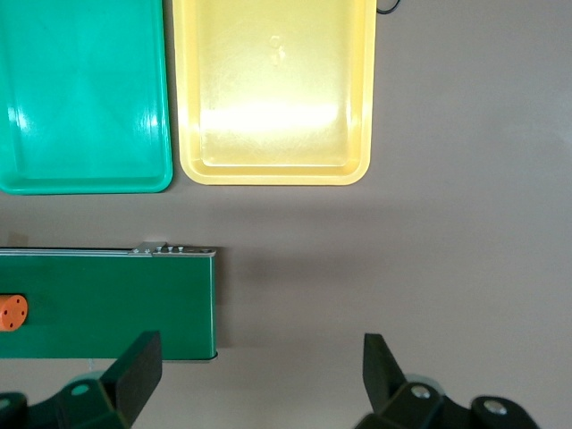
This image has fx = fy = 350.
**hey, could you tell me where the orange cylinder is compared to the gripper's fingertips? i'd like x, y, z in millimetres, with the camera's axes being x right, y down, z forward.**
(-347, 55, 281)

